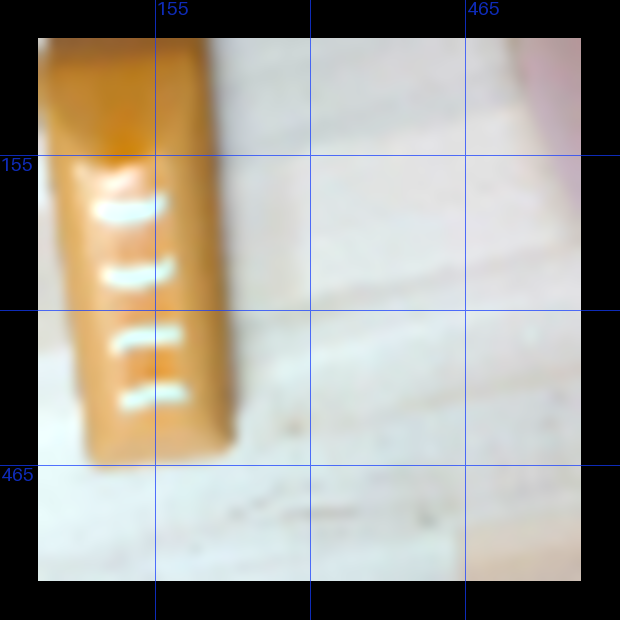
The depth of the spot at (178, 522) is 36.7cm.
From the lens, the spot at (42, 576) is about 36.7cm away.
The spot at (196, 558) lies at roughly 37.1cm from the camera.
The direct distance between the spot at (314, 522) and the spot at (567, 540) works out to 8.7cm.
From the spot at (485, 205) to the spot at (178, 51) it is 10.2cm.
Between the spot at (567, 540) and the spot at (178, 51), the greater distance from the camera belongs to the spot at (567, 540).
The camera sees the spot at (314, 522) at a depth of 37.3cm.
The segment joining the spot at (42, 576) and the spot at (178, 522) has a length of 4.8cm.
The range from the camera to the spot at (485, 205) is 34.9cm.
